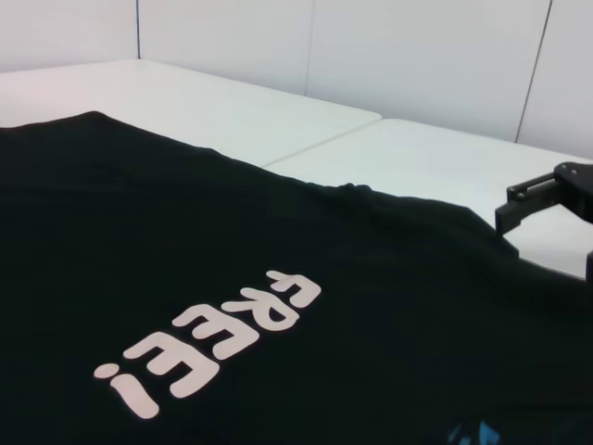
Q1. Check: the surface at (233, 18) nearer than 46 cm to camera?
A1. No.

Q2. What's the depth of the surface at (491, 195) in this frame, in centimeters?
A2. 63.5 cm.

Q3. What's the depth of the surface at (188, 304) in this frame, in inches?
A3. 15.2 in.

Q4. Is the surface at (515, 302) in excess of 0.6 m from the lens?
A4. No.

